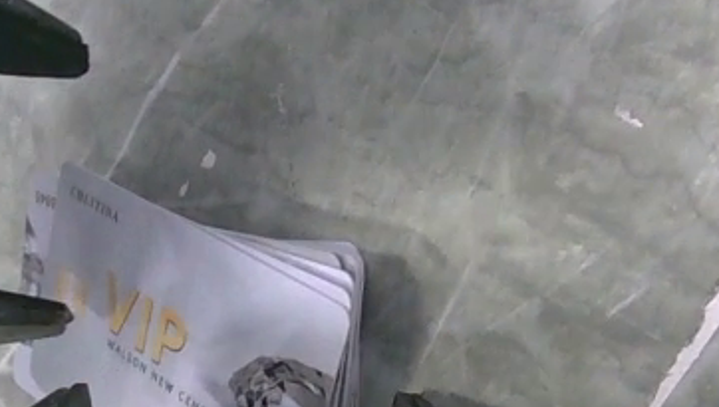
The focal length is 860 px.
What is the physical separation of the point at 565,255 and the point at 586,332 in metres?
0.012

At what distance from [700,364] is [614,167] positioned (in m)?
0.030

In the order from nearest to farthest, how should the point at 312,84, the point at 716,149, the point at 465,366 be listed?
the point at 716,149 → the point at 465,366 → the point at 312,84

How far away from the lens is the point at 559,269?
13.6 centimetres

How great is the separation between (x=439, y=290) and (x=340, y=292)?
0.061ft

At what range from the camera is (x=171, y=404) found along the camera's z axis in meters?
0.166

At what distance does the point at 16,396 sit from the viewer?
234mm

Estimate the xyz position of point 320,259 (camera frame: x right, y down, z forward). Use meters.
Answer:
(-0.007, 0.010, 0.146)

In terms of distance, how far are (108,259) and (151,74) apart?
45 millimetres

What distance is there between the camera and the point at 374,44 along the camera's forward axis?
15.7 cm

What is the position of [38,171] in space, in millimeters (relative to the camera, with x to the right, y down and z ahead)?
(-86, -9, 224)

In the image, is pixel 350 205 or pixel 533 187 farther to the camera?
pixel 350 205

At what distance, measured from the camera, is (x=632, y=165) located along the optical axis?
12.9 centimetres

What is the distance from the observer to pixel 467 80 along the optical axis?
14.6 centimetres

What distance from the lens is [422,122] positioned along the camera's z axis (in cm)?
15.1

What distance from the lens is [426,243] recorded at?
15.1cm

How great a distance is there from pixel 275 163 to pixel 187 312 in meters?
0.034

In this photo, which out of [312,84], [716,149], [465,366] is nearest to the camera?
[716,149]

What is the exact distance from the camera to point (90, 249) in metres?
0.181

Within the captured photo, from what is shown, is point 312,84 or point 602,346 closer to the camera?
point 602,346

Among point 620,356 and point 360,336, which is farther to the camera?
point 360,336

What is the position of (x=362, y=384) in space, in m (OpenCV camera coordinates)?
(0.000, 0.034, 0.158)

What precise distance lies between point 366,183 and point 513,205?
0.097ft
